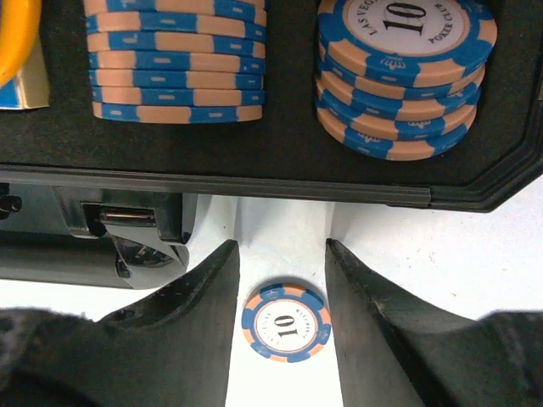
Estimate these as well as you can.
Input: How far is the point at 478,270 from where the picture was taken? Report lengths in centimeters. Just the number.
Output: 14.7
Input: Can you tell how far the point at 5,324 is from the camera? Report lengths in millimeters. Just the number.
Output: 34
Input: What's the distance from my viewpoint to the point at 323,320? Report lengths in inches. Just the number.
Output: 6.3
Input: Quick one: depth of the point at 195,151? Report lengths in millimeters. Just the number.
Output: 88
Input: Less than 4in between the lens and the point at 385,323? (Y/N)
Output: Y
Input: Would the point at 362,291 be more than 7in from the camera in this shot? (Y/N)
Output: N
